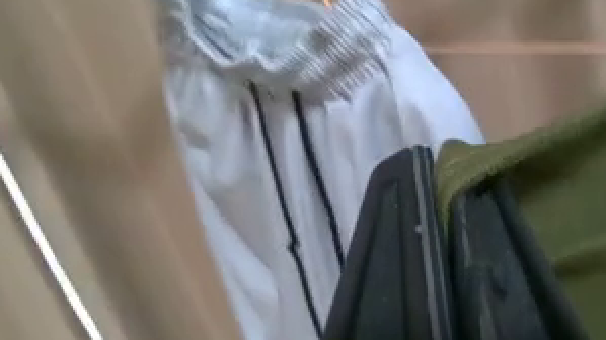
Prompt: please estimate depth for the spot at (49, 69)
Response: About 64.6 cm.

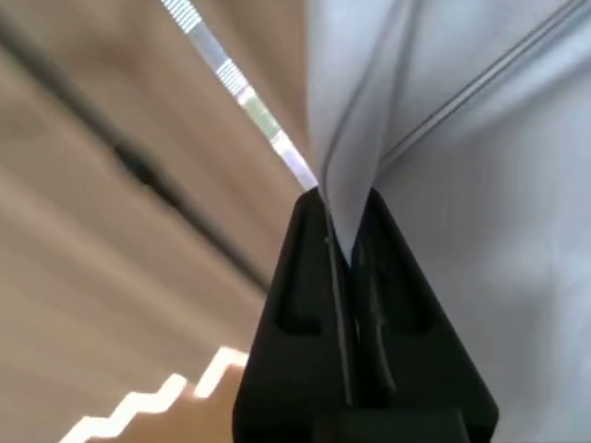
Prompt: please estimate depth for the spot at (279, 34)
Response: About 59.5 cm.

